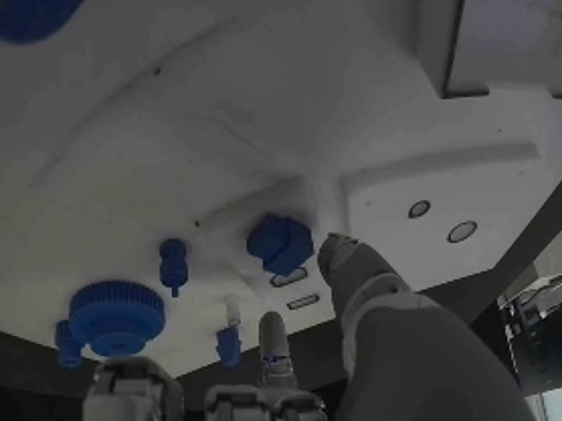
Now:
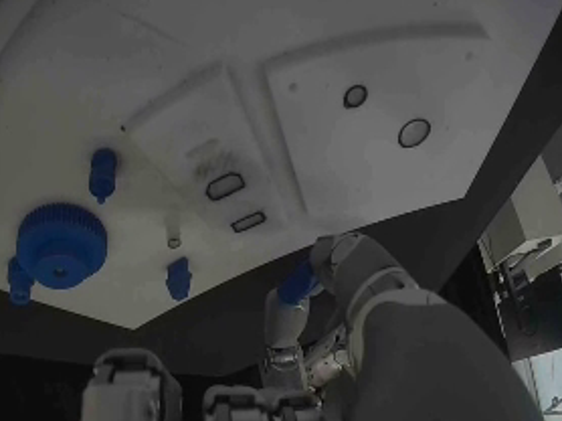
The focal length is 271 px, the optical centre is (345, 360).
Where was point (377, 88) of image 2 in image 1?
[438, 202]
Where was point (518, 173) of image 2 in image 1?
[542, 244]
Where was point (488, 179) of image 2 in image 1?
[515, 252]
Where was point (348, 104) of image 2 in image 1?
[412, 215]
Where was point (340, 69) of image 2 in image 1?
[411, 189]
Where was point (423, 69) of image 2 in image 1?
[480, 186]
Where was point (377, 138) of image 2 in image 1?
[430, 238]
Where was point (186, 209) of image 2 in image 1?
[248, 292]
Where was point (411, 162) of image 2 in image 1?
[453, 252]
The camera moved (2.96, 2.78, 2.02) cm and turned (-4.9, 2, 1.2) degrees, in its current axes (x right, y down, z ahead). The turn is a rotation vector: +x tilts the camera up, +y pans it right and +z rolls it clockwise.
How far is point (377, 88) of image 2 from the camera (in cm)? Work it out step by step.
Match in image 1: (438, 202)
Lens distortion: too large to triangulate
Estimated depth ≈ 11.1 cm
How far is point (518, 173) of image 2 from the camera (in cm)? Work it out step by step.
Match in image 1: (542, 244)
Lens distortion: too large to triangulate
Estimated depth ≈ 23.0 cm
